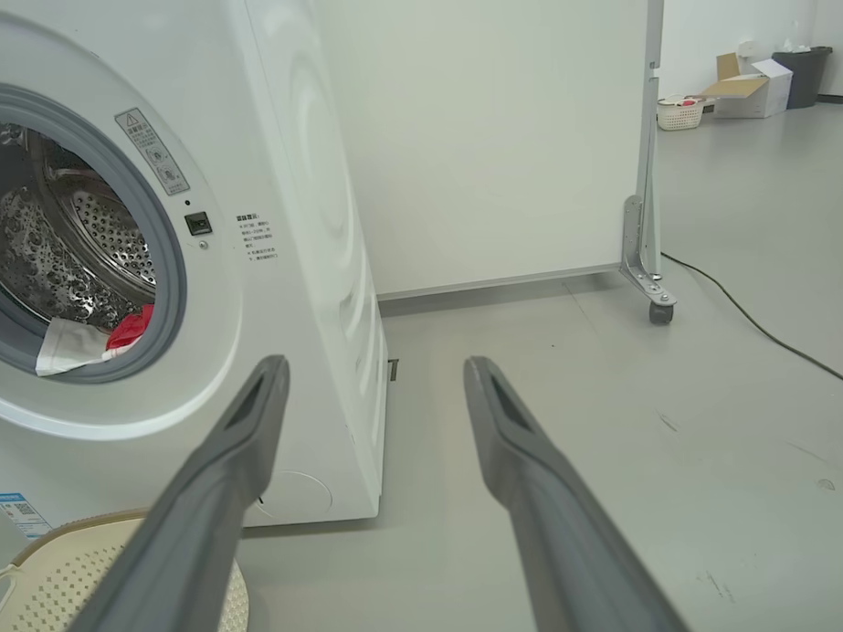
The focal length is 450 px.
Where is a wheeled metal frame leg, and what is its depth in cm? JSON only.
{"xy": [661, 309], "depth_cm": 89.8}
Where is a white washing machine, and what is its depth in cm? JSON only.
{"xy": [80, 144], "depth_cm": 38.4}
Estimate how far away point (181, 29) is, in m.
0.333
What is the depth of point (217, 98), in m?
0.363
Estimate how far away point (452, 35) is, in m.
0.779
